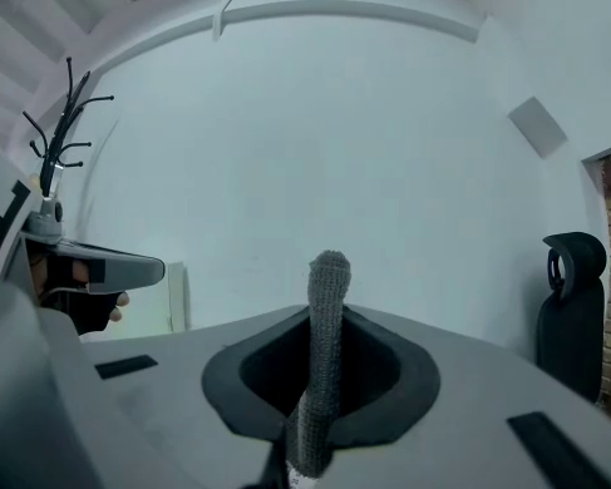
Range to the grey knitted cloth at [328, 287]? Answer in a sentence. Seen from the camera, the grey knitted cloth at [328, 287] lies at a depth of 0.097 m.
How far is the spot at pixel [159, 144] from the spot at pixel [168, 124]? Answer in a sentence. The spot at pixel [159, 144] and the spot at pixel [168, 124] are 0.084 m apart.
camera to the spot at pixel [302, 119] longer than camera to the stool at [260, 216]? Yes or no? I can't see the stool here.
